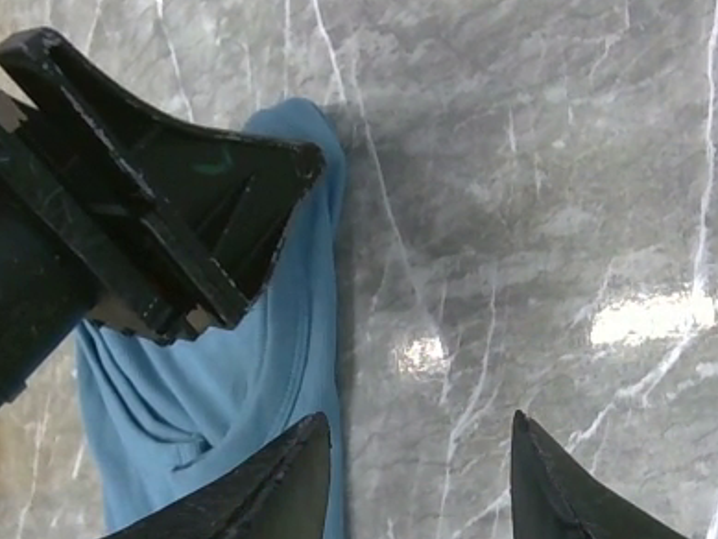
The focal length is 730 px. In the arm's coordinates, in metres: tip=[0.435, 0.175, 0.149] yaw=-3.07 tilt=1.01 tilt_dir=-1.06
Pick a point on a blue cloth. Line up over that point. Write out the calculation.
Blue cloth: at (176, 414)
Where the gripper would land: (640, 396)
Error right in the image ≈ -0.248 m
Error up in the image ≈ -0.018 m
Image right, in the arm's axes = (cos(yaw), sin(yaw)) = (cos(-3.07), sin(-3.07)) = (-0.997, -0.072)
Image up, in the arm's axes = (-sin(yaw), cos(yaw)) = (0.072, -0.997)
Move = error right × image right + error up × image up = -0.248 × (-0.997, -0.072) + (-0.018) × (0.072, -0.997) = (0.246, 0.036) m
New position = tip + move = (0.435, 0.175) + (0.246, 0.036) = (0.681, 0.211) m
Distance to move = √(0.246² + 0.036²) = 0.249 m
Already lined up (within 0.02 m)? 0.249 ≥ 0.02, so no
